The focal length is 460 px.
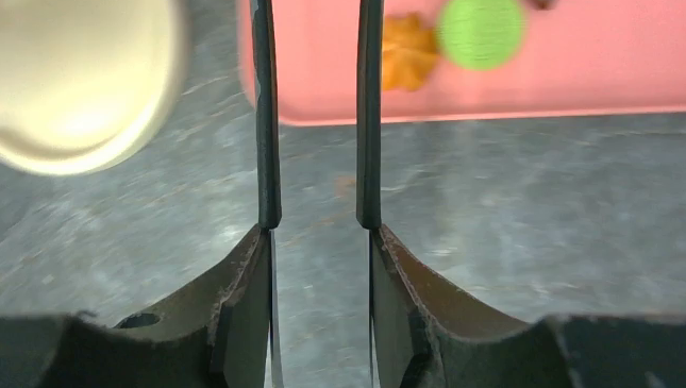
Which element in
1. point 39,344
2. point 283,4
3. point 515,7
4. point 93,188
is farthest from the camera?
point 93,188

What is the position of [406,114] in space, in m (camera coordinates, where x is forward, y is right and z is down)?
(0.257, 0.035, -0.045)

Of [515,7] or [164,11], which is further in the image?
[164,11]

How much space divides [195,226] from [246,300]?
20.5 cm

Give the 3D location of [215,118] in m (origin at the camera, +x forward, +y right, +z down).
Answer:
(0.276, -0.078, -0.046)

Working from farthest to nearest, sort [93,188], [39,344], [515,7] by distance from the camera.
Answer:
[93,188] → [515,7] → [39,344]

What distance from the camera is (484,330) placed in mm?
68

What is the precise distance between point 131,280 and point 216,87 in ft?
0.443

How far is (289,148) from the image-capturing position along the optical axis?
0.271 metres

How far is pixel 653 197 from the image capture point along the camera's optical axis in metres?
0.247

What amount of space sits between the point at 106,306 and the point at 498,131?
266 millimetres

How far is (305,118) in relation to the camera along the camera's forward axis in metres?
0.264

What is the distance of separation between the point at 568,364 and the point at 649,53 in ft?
0.857

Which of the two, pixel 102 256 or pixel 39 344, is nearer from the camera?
pixel 39 344

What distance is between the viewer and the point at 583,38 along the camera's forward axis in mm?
242

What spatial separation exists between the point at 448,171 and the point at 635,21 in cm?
12.2

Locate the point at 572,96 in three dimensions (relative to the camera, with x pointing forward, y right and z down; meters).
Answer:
(0.245, 0.121, -0.052)

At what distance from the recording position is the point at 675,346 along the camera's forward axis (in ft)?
0.114

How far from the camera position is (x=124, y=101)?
0.903ft

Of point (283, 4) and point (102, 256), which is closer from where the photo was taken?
point (283, 4)

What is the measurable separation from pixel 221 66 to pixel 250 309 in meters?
0.211

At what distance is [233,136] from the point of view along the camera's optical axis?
27.5cm

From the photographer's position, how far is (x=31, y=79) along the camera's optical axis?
0.286 meters
